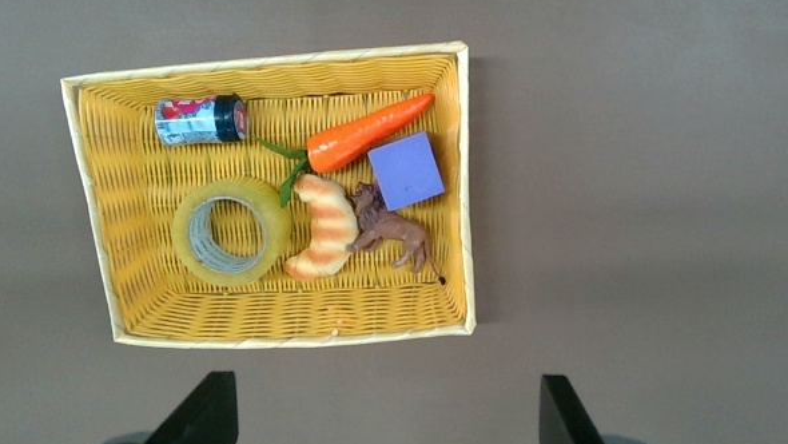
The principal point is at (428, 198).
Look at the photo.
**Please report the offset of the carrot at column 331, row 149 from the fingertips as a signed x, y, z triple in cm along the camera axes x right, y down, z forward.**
-8.7, -11.0, 36.1

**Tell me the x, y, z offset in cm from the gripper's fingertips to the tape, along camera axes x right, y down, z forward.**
-22.3, 0.5, 37.9

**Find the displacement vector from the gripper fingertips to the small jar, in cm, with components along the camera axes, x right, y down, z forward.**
-20.1, -13.7, 34.3

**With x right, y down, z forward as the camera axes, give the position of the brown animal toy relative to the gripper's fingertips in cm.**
-3.8, -3.3, 37.9

